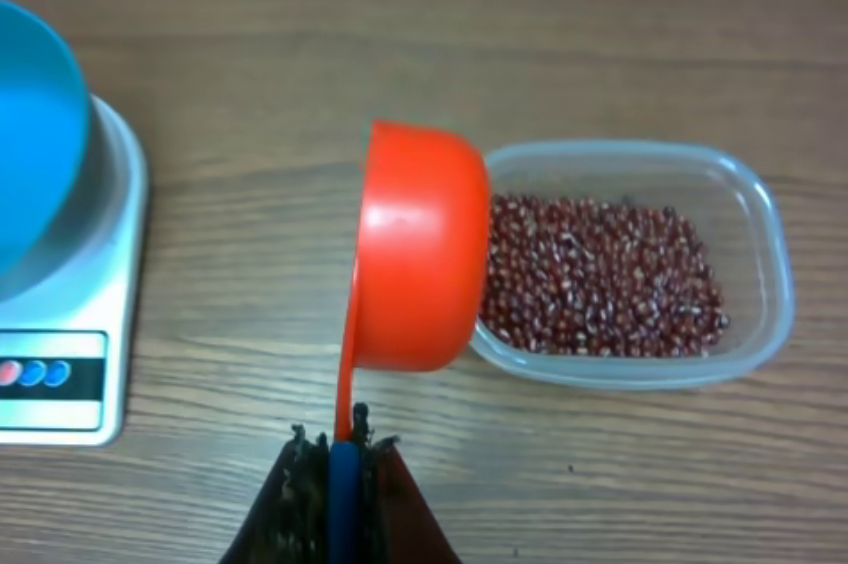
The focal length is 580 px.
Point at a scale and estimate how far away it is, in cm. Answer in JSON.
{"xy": [2, 372], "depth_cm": 32.2}
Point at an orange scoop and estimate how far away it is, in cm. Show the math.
Location: (424, 216)
Opposite edges: (353, 279), (478, 296)
Apparent size = √((478 − 353)² + (296 − 279)²) = 126 px
Actual size ≈ 2.8 cm
Depth = focal length × actual size ÷ apparent size = 580 × 2.8 ÷ 126 = 12.9 cm
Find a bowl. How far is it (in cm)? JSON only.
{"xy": [686, 175], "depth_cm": 29.9}
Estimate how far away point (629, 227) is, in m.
0.318
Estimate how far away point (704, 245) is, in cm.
31.8
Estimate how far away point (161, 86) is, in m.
0.394
